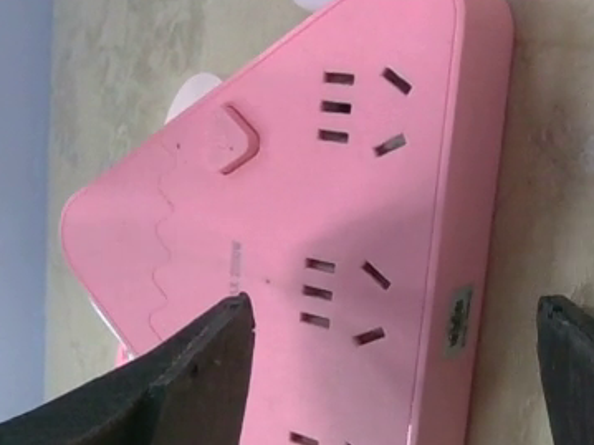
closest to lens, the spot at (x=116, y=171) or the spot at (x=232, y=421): The spot at (x=232, y=421)
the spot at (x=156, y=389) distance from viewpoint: 9.9 centimetres
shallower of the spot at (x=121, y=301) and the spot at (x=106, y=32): The spot at (x=121, y=301)
